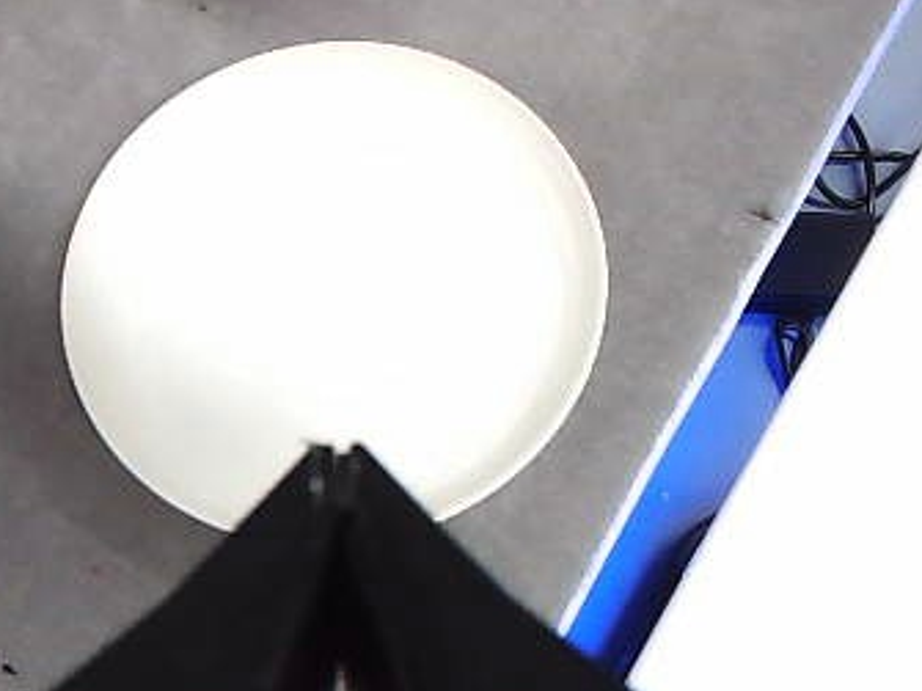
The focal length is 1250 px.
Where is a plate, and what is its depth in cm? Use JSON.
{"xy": [337, 246], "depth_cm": 48.1}
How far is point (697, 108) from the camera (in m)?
0.495
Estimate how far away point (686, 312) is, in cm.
46.0
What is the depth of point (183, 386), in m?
0.462
